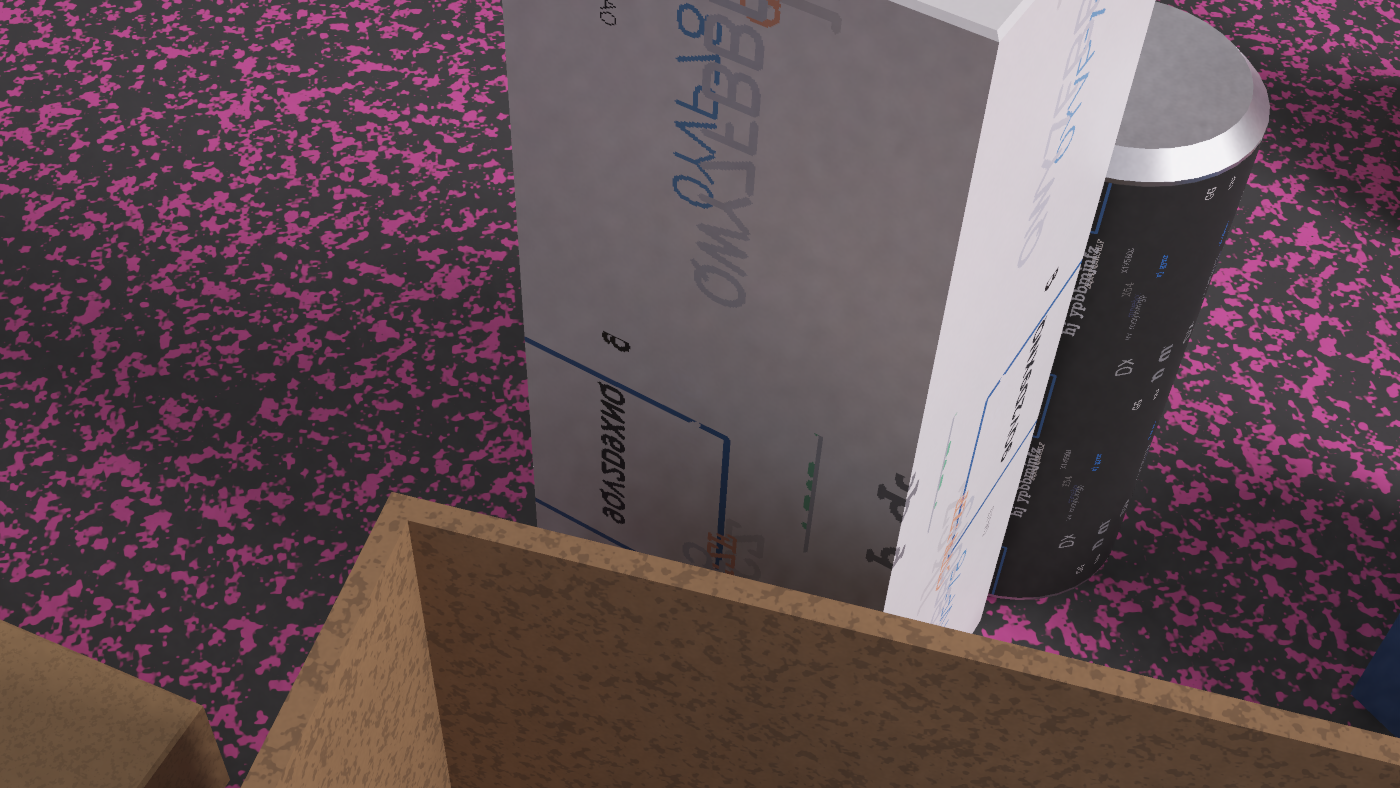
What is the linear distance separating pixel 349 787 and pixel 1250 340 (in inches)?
11.35

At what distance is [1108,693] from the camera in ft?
0.758

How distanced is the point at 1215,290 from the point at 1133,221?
0.574 ft

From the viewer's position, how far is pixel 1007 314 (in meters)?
0.258

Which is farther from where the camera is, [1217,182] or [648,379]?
[1217,182]

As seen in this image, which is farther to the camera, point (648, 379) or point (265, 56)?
point (265, 56)

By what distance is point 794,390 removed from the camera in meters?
0.249

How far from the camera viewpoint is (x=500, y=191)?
1.553ft

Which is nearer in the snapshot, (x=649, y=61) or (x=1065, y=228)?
(x=649, y=61)

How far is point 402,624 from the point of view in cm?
25.6

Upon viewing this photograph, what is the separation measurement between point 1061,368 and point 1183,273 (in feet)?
0.099

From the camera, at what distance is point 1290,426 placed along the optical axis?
0.424 meters

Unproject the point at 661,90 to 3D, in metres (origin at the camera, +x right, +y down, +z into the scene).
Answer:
(-0.005, -0.041, 0.223)

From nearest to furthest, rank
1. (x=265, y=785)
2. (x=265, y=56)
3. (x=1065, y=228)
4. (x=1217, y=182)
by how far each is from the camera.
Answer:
(x=265, y=785) → (x=1065, y=228) → (x=1217, y=182) → (x=265, y=56)

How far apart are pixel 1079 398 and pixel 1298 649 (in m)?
0.098

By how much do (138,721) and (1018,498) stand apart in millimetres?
184

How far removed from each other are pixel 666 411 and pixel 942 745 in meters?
0.068

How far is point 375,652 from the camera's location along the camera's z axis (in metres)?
0.246

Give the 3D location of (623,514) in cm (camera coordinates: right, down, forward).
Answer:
(-1.4, 2.2, 29.8)

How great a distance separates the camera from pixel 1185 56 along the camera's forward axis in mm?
304

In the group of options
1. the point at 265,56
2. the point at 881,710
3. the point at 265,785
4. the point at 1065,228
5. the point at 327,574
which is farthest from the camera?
the point at 265,56

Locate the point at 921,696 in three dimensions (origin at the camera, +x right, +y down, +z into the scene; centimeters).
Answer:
(3.2, 4.4, 24.4)

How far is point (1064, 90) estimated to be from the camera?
22.7cm
